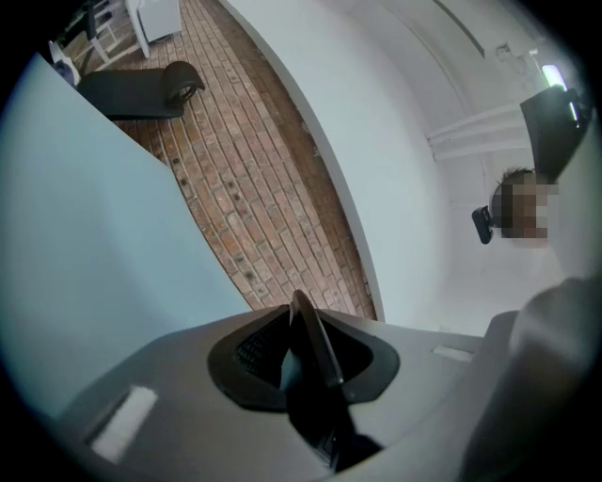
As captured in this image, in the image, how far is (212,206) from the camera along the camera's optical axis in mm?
547

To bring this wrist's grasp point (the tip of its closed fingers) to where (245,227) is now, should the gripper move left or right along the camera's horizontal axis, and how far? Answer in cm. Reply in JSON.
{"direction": "left", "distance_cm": 25.0}

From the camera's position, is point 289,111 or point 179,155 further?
point 289,111

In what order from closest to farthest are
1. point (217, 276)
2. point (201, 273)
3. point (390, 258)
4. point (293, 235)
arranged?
point (201, 273) < point (217, 276) < point (293, 235) < point (390, 258)

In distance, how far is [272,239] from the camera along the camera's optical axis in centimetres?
66.3

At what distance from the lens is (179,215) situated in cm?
44.4

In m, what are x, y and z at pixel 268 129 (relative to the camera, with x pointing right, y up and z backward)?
(-0.157, 0.544, -0.598)

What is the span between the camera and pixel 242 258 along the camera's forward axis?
2.025 feet

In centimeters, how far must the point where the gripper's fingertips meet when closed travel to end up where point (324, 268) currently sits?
70.3

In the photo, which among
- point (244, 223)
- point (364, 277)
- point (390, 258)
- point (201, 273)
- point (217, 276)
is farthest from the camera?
point (364, 277)

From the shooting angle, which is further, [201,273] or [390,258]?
[390,258]

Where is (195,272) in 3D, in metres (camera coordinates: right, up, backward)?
(-0.371, -0.121, -0.429)

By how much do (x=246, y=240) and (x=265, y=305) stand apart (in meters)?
0.347

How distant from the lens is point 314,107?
0.528 m

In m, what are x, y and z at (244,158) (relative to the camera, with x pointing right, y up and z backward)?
(-0.256, 0.365, -0.575)

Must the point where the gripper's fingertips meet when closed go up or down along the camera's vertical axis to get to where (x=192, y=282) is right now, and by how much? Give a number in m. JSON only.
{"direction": "down", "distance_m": 0.098}

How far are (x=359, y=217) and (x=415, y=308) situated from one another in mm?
1168

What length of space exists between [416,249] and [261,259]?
3.648 feet

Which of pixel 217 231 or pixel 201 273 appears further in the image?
pixel 217 231

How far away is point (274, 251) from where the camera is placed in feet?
2.206

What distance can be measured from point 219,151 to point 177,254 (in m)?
0.471

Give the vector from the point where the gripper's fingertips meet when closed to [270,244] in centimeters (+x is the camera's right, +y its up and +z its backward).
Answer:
(-14.8, 2.6, -55.2)

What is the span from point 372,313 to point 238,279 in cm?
105.6

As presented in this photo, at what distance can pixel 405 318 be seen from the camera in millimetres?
1005

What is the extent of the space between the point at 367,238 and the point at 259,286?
0.602m

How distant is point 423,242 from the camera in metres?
0.965

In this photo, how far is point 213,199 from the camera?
54.5 cm
